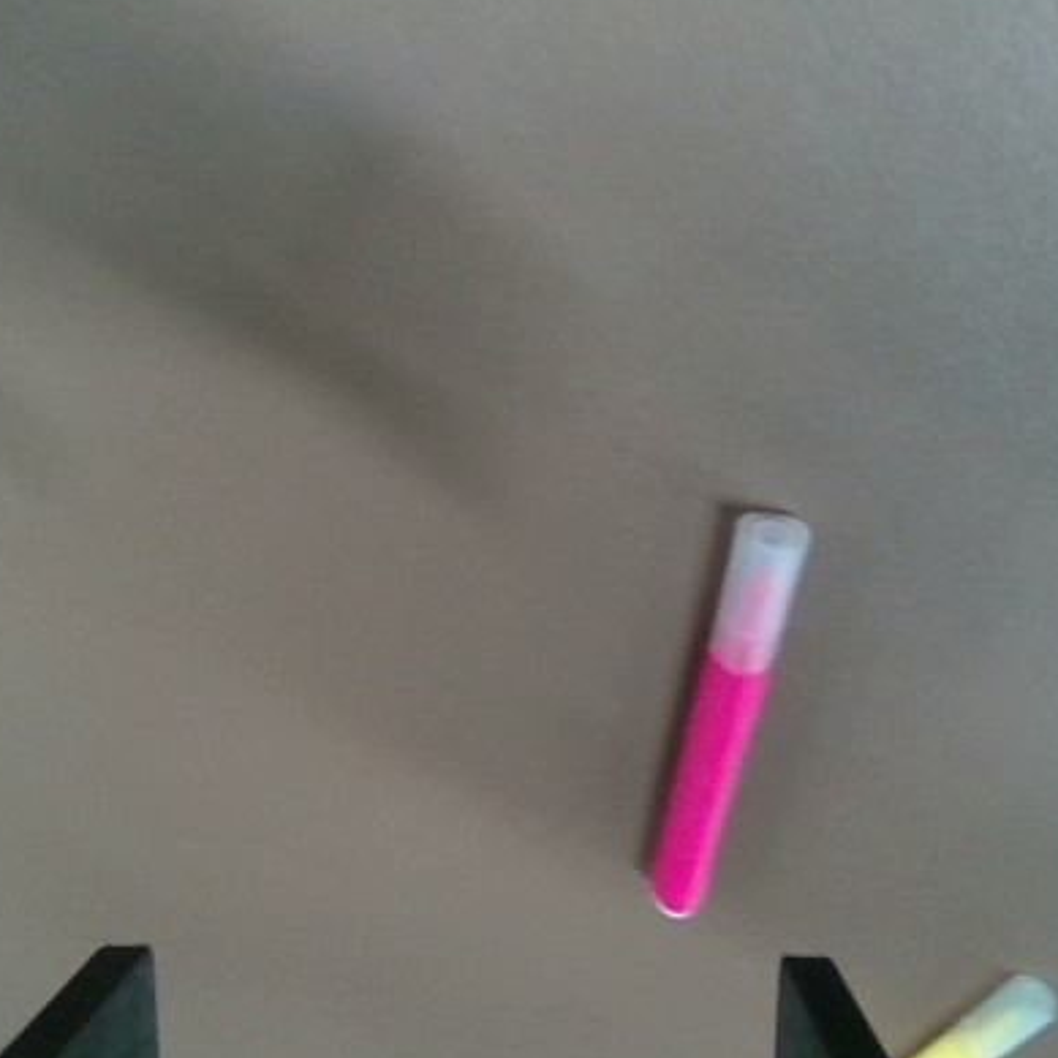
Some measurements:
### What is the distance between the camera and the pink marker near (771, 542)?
About 225 millimeters

